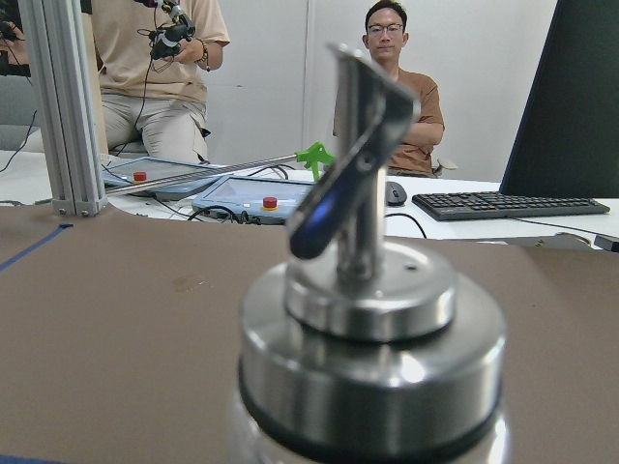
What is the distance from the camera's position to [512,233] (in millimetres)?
922

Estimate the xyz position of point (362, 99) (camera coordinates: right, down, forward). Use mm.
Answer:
(17, -42, 144)

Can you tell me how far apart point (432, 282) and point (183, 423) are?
225 millimetres

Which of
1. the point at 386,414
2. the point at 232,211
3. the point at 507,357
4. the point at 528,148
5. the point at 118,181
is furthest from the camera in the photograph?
the point at 118,181

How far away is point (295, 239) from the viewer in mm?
152

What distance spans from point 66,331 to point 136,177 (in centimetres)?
67.4

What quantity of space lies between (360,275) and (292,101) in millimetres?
2357

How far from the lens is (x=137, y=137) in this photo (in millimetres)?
1649

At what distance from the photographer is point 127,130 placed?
161.3 centimetres

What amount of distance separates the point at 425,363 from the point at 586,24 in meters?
0.635

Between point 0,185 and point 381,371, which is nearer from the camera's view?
point 381,371

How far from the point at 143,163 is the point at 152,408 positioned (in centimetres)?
98.3

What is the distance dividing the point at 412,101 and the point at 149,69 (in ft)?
5.427

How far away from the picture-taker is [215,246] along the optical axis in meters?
0.562

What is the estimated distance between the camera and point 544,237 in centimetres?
72.7

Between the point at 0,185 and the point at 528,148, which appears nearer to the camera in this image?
the point at 528,148

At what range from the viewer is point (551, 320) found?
1.444ft

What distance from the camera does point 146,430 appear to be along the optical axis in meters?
0.296

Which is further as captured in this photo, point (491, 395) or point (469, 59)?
point (469, 59)

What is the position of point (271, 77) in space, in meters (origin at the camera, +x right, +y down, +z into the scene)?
(-0.208, -0.808, 2.366)

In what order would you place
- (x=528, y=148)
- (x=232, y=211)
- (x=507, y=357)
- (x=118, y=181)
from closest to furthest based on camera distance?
1. (x=507, y=357)
2. (x=528, y=148)
3. (x=232, y=211)
4. (x=118, y=181)

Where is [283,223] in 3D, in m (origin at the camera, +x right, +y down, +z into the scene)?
(-0.053, -0.013, 0.886)

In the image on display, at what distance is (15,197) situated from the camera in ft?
3.240
